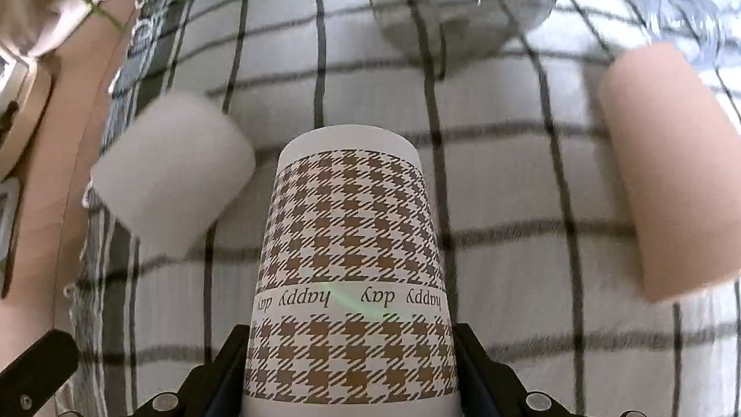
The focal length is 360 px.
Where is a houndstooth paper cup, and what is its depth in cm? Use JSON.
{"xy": [350, 372], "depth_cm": 7.5}
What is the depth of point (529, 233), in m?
0.153
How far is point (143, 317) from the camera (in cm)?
18.8
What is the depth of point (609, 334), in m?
0.132
